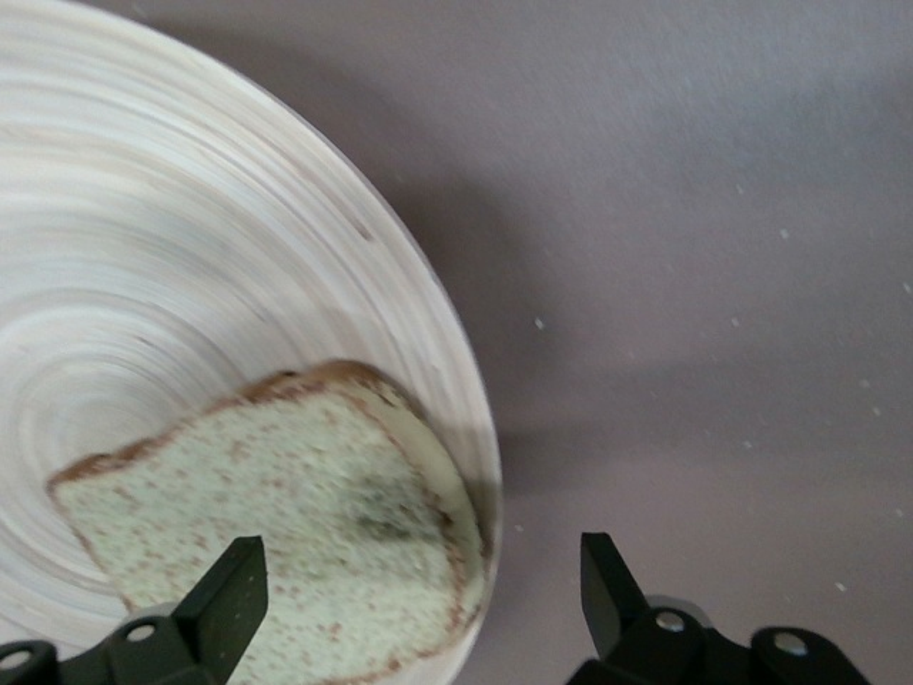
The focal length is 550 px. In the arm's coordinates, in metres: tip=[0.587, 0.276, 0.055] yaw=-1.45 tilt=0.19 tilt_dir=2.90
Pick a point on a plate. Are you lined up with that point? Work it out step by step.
Plate: pixel (194, 249)
Spot straight below the gripper: (431, 502)
Offset right in the image: about -0.086 m
Offset up in the image: about 0.081 m
Image right, in the arm's axes = (cos(yaw), sin(yaw)) = (cos(-1.45), sin(-1.45)) = (0.121, -0.993)
Image up, in the arm's axes = (-sin(yaw), cos(yaw)) = (0.993, 0.121)
Move = offset right * image right + offset up * image up = -0.086 * (0.121, -0.993) + 0.081 * (0.993, 0.121) = (0.070, 0.095) m
New position = tip + move = (0.587, 0.276) + (0.070, 0.095) = (0.657, 0.371) m
Length of the move = sqrt(0.070^2 + 0.095^2) = 0.118 m
Lined up (within 0.02 m)? 0.118 >= 0.02, so no
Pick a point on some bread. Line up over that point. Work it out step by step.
Bread: pixel (318, 463)
Spot straight below the gripper: (431, 502)
Offset right in the image: about -0.038 m
Offset up in the image: about 0.013 m
Image right, in the arm's axes = (cos(yaw), sin(yaw)) = (cos(-1.45), sin(-1.45)) = (0.121, -0.993)
Image up, in the arm's axes = (-sin(yaw), cos(yaw)) = (0.993, 0.121)
Move = offset right * image right + offset up * image up = -0.038 * (0.121, -0.993) + 0.013 * (0.993, 0.121) = (0.008, 0.039) m
New position = tip + move = (0.587, 0.276) + (0.008, 0.039) = (0.595, 0.315) m
Length of the move = sqrt(0.008^2 + 0.039^2) = 0.040 m
Lined up before moving (within 0.02 m)? 0.040 >= 0.02, so no
